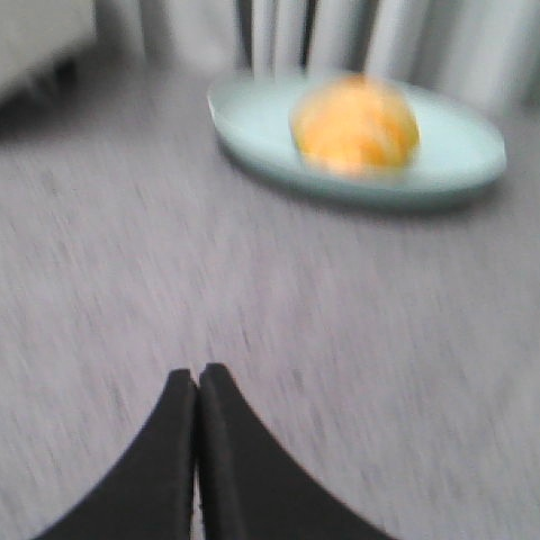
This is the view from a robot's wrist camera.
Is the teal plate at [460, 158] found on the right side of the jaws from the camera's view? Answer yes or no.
Yes
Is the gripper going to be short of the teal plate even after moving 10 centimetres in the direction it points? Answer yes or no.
Yes
